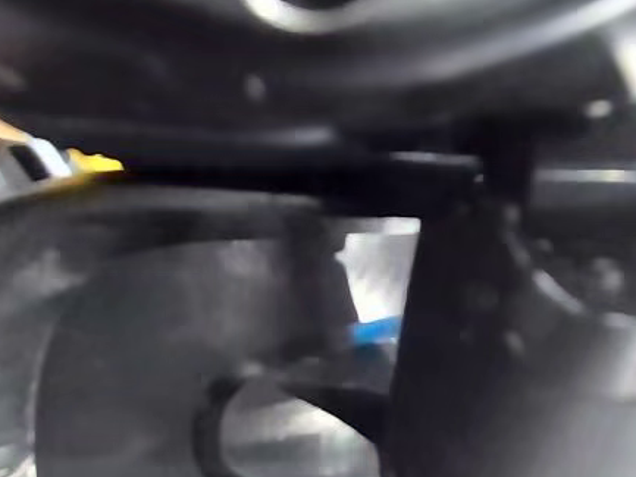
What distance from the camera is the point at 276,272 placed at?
0.330 ft

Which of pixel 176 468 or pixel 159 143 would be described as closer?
pixel 159 143

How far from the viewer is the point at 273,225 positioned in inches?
2.91

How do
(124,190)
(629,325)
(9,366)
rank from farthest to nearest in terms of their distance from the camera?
(9,366) → (124,190) → (629,325)

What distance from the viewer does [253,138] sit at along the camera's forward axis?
5.5cm

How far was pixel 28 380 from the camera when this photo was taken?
3.74 inches

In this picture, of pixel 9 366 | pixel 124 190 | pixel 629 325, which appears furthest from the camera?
pixel 9 366

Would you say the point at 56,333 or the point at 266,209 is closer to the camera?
the point at 266,209

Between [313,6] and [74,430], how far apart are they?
105 millimetres

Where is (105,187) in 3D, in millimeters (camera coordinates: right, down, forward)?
(-32, -8, 66)

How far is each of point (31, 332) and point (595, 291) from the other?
0.101 meters

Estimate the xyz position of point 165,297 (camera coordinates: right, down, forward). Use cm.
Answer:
(-3.4, 1.3, 9.7)

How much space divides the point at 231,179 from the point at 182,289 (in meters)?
0.041

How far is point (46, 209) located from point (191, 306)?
0.039 metres

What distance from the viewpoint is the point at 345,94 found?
5.0 centimetres

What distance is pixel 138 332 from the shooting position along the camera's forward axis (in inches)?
3.89

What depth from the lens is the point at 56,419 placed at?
3.89 inches

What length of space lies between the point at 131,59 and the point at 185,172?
19 mm

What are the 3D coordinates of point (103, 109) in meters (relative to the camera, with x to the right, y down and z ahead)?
(-0.025, -0.015, 0.053)

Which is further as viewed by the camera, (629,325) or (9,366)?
(9,366)

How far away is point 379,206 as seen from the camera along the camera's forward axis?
0.067 m

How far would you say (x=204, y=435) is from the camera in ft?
0.351

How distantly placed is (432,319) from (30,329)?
82 millimetres
